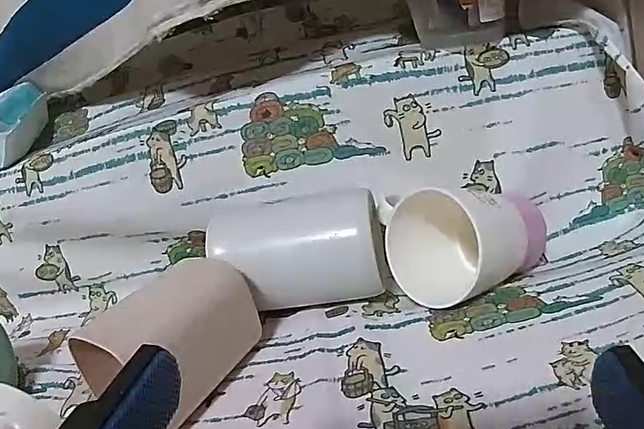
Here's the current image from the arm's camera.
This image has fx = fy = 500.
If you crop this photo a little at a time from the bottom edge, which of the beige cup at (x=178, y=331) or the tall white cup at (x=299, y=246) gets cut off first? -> the beige cup
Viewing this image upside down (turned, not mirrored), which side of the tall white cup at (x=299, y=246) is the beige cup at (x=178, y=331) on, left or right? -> right
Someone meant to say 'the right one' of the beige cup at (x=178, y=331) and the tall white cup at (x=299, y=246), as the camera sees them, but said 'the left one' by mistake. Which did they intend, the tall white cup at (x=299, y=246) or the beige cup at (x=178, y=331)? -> the tall white cup
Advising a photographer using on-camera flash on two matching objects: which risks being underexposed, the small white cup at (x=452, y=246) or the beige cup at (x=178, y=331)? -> the small white cup
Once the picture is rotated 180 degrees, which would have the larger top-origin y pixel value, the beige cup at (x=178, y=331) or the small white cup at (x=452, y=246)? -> the small white cup
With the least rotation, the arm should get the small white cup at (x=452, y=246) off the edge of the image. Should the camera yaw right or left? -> left
